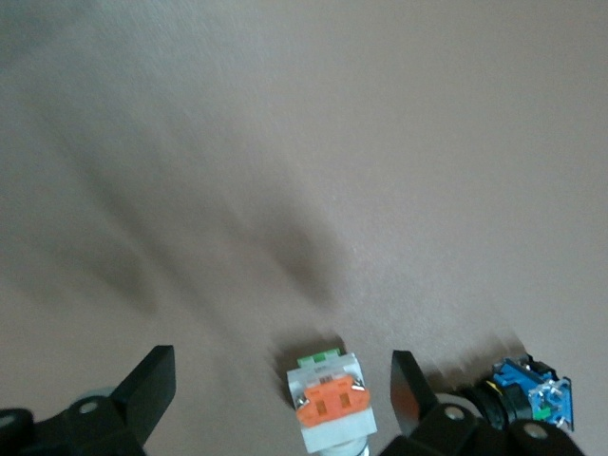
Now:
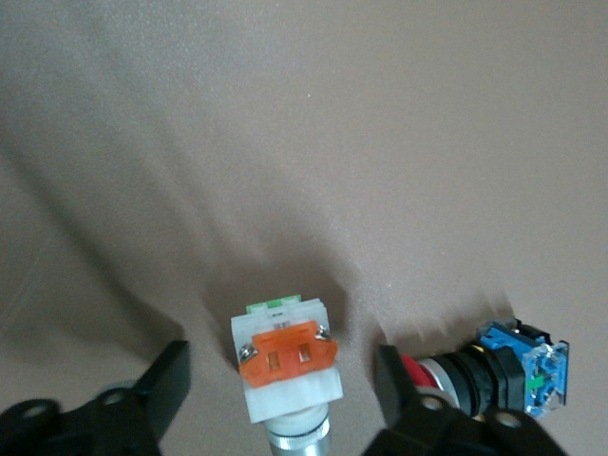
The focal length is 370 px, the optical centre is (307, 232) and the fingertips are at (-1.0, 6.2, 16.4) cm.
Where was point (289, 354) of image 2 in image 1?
[332, 401]
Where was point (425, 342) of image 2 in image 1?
[446, 378]
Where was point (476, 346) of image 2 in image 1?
[489, 382]
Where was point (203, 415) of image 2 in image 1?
[271, 445]
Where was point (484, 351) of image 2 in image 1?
[496, 387]
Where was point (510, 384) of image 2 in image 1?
[519, 416]
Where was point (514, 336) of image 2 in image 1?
[523, 373]
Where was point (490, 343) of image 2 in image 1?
[501, 380]
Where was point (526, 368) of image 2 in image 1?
[533, 402]
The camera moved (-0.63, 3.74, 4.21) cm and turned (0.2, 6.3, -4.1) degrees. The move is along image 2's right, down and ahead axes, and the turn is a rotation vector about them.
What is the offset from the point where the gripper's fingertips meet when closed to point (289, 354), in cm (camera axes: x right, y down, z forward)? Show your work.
Match in image 1: (332, 401)
Lens distortion: small
With the camera's turn undone = (332, 401) rotated by (-0.2, -6.3, 4.1) degrees = (279, 403)
Parallax in y = 403 − 354 = 49 px
Pixels from centre = 403 − 232 = 171 px
Depth = (focal length × move down − pixels from centre × move ahead) ÷ parallax = (370 × 3.74 − 171 × 4.21) ÷ 49 = (1383.8 − 719.91) ÷ 49 = 663.89 ÷ 49 = 13.5 cm
Right of the camera = (x − centre x) × depth ÷ focal length = (289 − 307) × 13.5 ÷ 370 = -0.7 cm
Down from the camera = (y − centre y) × depth ÷ focal length = (354 − 232) × 13.5 ÷ 370 = 4.5 cm
Offset = (right, down, depth) − fingertips = (-0.7, 4.5, 13.5) − (-1.0, 6.2, 16.4) = (0.3, -1.7, -2.9) cm
Would the fingertips close on that exact spot? no
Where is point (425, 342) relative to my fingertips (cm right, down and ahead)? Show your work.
Match in image 1: (446, 378)
Lens distortion: small
With the camera's turn undone = (446, 378) rotated by (-0.2, -6.3, 4.1) degrees = (391, 383)
Parallax in y = 383 − 342 = 41 px
Pixels from centre = 383 − 232 = 151 px
Depth = (focal length × move down − pixels from centre × move ahead) ÷ parallax = (370 × 3.74 − 151 × 4.21) ÷ 41 = (1383.8 − 635.71) ÷ 41 = 748.09 ÷ 41 = 18.2 cm
Right of the camera = (x − centre x) × depth ÷ focal length = (425 − 307) × 18.2 ÷ 370 = 5.8 cm
Down from the camera = (y − centre y) × depth ÷ focal length = (342 − 232) × 18.2 ÷ 370 = 5.4 cm
Offset = (right, down, depth) − fingertips = (5.8, 5.4, 18.2) − (-1.0, 6.2, 16.4) = (6.8, -0.8, 1.8) cm
Would the fingertips close on that exact spot? no
